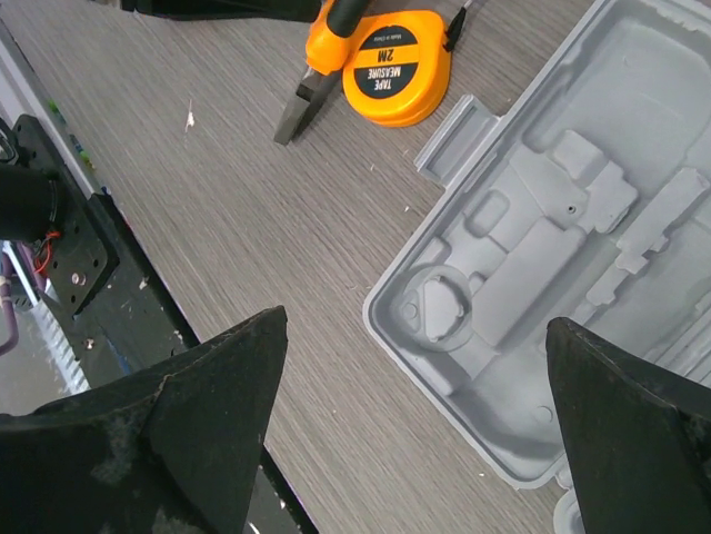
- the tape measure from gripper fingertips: 15.9 cm.
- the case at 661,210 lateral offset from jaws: Right: 10.0 cm.
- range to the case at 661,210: 19.6 cm.
